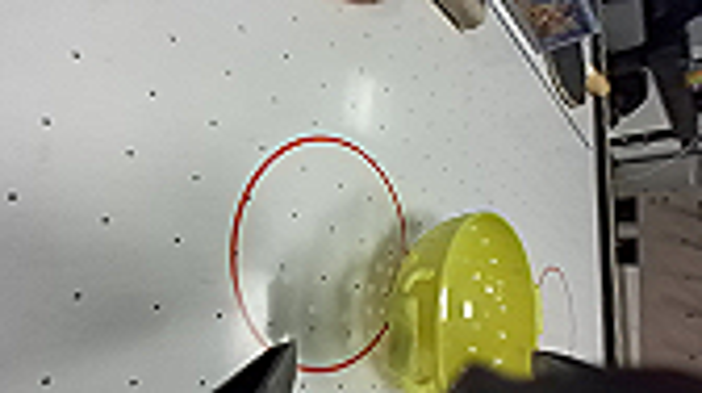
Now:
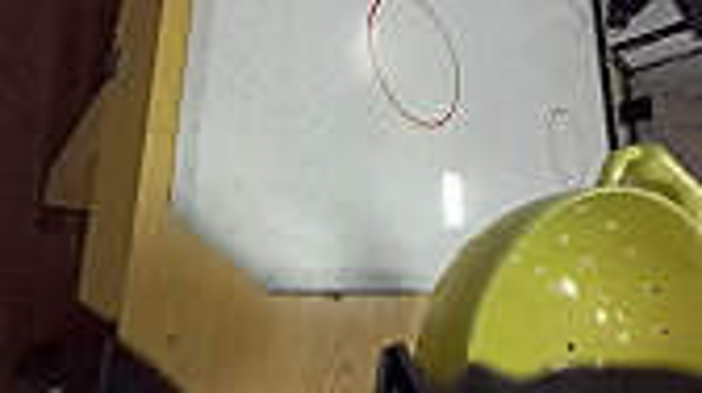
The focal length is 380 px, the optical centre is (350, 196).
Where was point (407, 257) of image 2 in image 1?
out of view
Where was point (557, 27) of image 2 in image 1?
[555, 158]
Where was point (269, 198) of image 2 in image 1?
out of view
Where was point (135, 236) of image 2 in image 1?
out of view
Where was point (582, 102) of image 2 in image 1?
[577, 249]
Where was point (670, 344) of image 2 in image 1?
out of view
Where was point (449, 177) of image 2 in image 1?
out of view
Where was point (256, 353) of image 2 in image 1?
out of view
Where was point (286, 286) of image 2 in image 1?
out of view
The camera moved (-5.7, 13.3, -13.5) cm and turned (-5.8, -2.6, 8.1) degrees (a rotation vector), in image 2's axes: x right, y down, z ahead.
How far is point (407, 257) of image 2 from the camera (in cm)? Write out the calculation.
In image 1: out of view, so can't triangulate
Estimated depth ~ 30.0 cm
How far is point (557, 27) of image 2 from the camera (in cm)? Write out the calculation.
In image 1: (555, 158)
Lens distortion: small
Corrected for the turn = (555, 158) rotated by (5.8, 2.6, -8.1) degrees = (572, 86)
Disparity in y = 86 - 27 = 59 px
Pixels from centre = 86 - 196 = -110 px
Depth = (focal length * move down - pixels from centre * move ahead) / disparity = (380 * 13.3 - (-110) * (-13.5)) / 59 = (5054 - 1485) / 59 = 3569 / 59 = 60.5 cm
